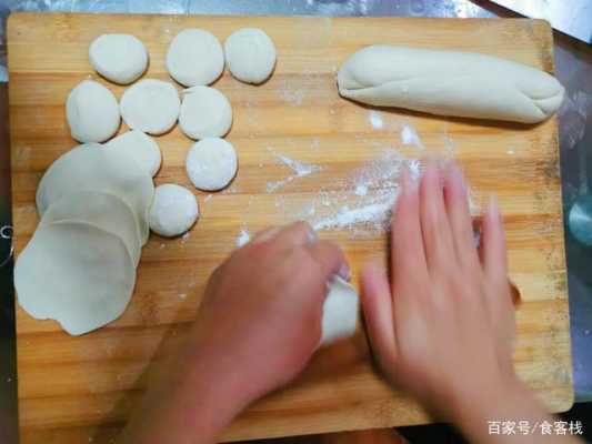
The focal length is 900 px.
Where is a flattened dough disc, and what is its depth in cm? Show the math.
Pixel: (74, 275)
Opposite edges: (17, 263), (132, 289)
Size in the image = sqrt((132 - 17)**2 + (289 - 263)**2) = 118 px
Real size ~ 8.6 cm
Depth = focal length * real size / size in the image = 900 * 8.6 / 118 = 65.6 cm
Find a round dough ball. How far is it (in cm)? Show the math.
Pixel: (91, 112)
Opposite edges: (84, 80), (99, 141)
Size in the image = sqrt((99 - 84)**2 + (141 - 80)**2) = 63 px
Real size ~ 4.6 cm
Depth = focal length * real size / size in the image = 900 * 4.6 / 63 = 65.7 cm
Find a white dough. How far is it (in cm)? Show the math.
Pixel: (449, 83)
Opposite edges: (340, 70), (562, 97)
Size in the image = sqrt((562 - 340)**2 + (97 - 70)**2) = 224 px
Real size ~ 17.0 cm
Depth = focal length * real size / size in the image = 900 * 17.0 / 224 = 68.3 cm
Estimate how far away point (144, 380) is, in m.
0.664
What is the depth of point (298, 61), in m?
0.697
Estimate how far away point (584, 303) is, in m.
0.793
